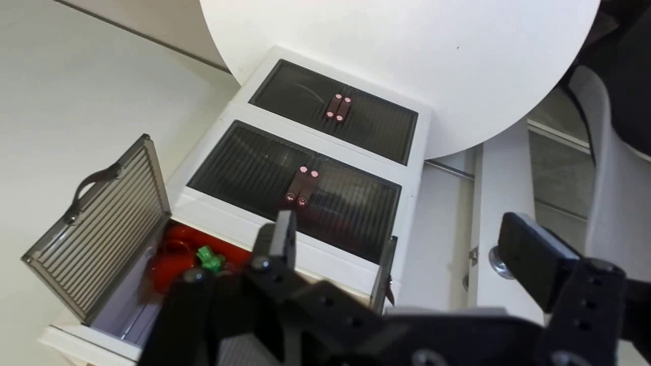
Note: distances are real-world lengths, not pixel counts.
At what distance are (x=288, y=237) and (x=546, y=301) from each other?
0.309 ft

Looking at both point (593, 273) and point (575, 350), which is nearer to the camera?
point (575, 350)

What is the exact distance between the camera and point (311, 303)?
9.2 centimetres

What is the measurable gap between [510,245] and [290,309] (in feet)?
0.338

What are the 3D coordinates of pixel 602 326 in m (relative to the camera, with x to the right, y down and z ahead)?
(0.063, 0.033, 0.086)

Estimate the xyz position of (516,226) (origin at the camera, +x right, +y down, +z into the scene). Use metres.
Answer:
(0.075, 0.017, 0.148)

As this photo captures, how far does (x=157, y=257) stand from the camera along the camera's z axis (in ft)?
2.101

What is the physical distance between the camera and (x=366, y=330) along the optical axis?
84 mm

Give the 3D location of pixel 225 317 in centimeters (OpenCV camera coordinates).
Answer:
(-3.0, 3.9, 11.0)

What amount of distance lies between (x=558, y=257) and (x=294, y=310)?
3.65 inches

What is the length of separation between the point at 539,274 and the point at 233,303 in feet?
0.346

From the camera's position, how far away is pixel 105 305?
1.757 feet

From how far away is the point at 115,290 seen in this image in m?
0.550

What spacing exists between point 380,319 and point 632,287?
8.6cm

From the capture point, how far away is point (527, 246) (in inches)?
5.51

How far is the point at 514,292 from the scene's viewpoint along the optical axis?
2.840 feet

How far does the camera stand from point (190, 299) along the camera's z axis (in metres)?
0.099

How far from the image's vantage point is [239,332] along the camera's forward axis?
0.114 meters
